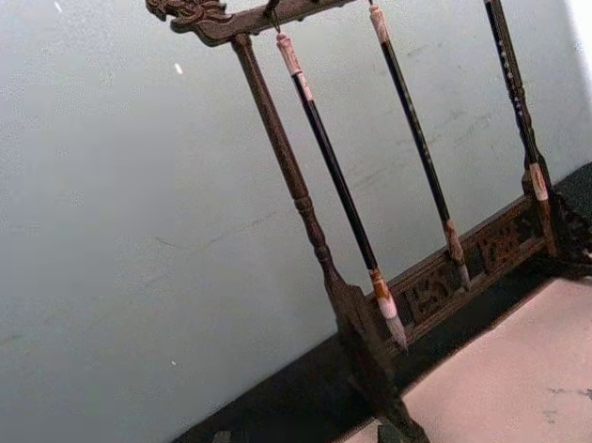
<question>Depth-wise, the spot at (475, 425) or the spot at (159, 420): which comes first?</question>
<answer>spot at (475, 425)</answer>
<question>what depth is the spot at (525, 163) at
[inches] Just the number.</question>
<answer>14.4</answer>
<question>Estimate the true distance between the spot at (475, 425) and the spot at (525, 163). [inches] Just the number.</question>
<answer>9.8</answer>
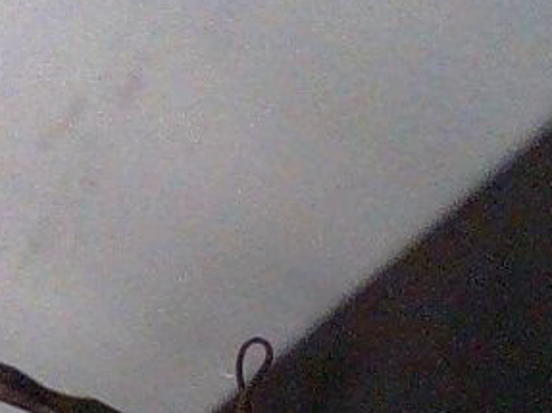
<question>Depth-wise, the spot at (501, 344) or the spot at (372, 231): which comes first?</question>
<answer>spot at (501, 344)</answer>
<question>what depth is the spot at (77, 106) at
[inches] Just the number.</question>
<answer>14.5</answer>
<question>Estimate the true distance between the spot at (54, 279) and the spot at (520, 331). [inches] Just the number.</question>
<answer>10.4</answer>
